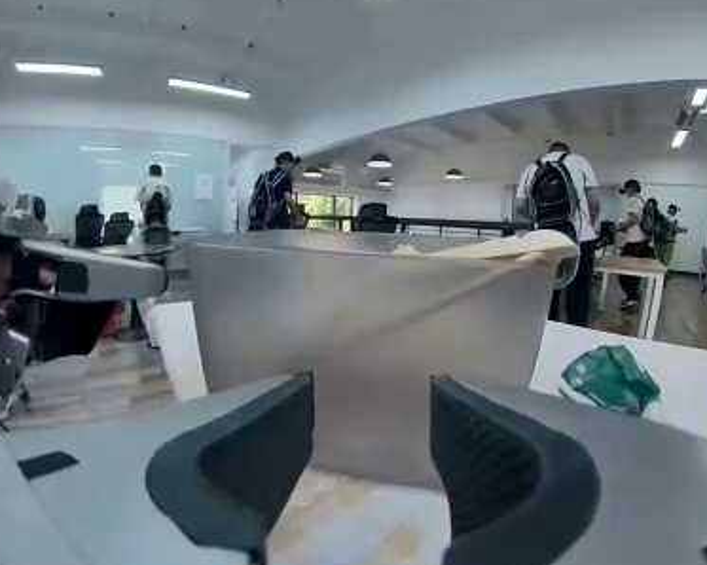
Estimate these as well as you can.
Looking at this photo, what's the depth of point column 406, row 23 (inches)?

118.3in

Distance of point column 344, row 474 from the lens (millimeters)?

298mm

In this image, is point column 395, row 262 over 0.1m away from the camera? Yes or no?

yes

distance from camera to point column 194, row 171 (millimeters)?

5306mm

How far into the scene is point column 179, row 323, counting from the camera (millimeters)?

701mm

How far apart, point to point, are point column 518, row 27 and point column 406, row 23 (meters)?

1.692m

